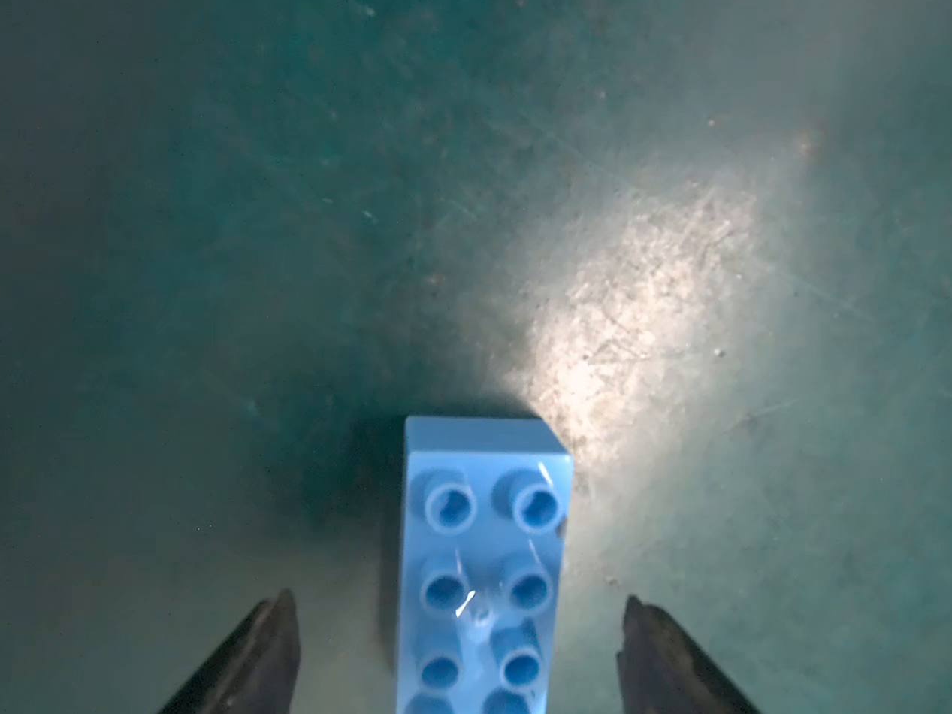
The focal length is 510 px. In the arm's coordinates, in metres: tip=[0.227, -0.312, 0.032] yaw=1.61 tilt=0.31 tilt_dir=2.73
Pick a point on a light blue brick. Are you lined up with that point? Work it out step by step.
Light blue brick: pixel (481, 538)
Spot straight below the gripper: (464, 637)
Offset right in the image ≈ 0.004 m
Offset up in the image ≈ 0.018 m
Image right, in the arm's axes = (cos(yaw), sin(yaw)) = (cos(1.61), sin(1.61)) = (-0.039, 0.999)
Image up, in the arm's axes = (-sin(yaw), cos(yaw)) = (-0.999, -0.039)
Move = offset right * image right + offset up * image up = 0.004 * (-0.039, 0.999) + 0.018 * (-0.999, -0.039) = (-0.018, 0.003) m
Goal = tip + move = (0.227, -0.312) + (-0.018, 0.003) = (0.209, -0.309) m
Distance to move = sqrt((-0.018)^2 + 0.003^2) = 0.018 m
Lined up (within 0.02 m)? 0.018 < 0.02, so yes
